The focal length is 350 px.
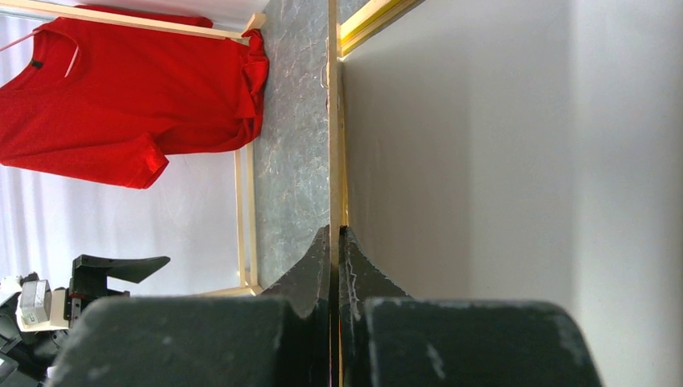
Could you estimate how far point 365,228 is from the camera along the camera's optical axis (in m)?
0.389

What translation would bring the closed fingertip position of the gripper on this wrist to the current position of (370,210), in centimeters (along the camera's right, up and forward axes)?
(3.5, 0.0, 22.6)

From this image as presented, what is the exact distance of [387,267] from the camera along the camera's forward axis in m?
0.354

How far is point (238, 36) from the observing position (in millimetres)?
780

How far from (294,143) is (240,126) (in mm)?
218

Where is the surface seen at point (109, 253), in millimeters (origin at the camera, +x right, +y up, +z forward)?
(-545, -139, 819)

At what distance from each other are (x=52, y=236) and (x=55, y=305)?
400 mm

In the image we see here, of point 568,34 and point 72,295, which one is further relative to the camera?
point 72,295

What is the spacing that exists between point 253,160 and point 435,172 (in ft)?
2.021

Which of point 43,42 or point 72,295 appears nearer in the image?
point 72,295

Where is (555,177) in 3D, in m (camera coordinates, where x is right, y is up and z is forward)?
(0.123, 0.010, 0.198)

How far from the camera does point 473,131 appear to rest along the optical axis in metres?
0.248

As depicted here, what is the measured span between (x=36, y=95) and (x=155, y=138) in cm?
20.7

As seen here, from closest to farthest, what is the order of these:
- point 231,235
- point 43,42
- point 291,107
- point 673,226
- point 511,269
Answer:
point 673,226 < point 511,269 < point 291,107 < point 43,42 < point 231,235

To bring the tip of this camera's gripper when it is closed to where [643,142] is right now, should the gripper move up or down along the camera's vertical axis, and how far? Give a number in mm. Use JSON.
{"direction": "up", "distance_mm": 41}

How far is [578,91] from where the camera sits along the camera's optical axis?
18.4cm

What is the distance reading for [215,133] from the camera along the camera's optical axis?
69.4 centimetres

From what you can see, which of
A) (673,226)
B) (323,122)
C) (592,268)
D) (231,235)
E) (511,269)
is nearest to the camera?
(673,226)

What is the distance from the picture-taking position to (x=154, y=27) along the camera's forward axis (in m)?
0.721

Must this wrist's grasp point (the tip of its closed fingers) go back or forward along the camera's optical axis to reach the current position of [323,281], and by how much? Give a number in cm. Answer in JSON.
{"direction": "back", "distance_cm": 6.3}

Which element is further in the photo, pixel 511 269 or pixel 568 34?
pixel 511 269

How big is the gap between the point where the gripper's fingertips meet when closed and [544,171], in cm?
13.7

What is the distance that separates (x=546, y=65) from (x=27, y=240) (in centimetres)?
97.9

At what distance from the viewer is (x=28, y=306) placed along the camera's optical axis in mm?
427

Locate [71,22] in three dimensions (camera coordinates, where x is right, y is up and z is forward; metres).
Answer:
(-0.523, 0.336, 0.672)

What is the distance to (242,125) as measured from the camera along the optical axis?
737 millimetres

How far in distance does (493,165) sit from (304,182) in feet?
1.147
